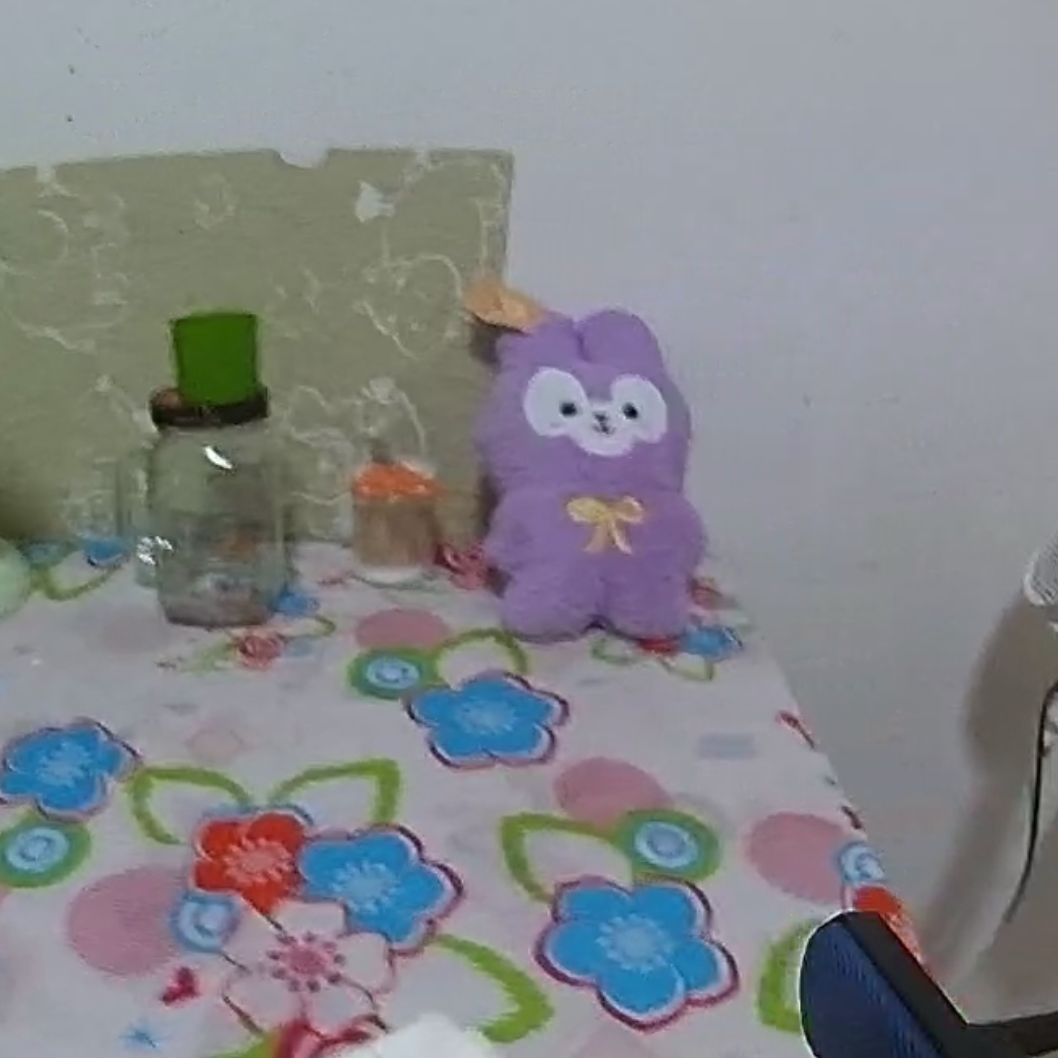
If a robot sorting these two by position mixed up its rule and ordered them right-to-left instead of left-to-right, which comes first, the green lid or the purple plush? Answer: the purple plush
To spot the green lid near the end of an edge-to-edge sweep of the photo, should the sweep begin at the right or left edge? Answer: right
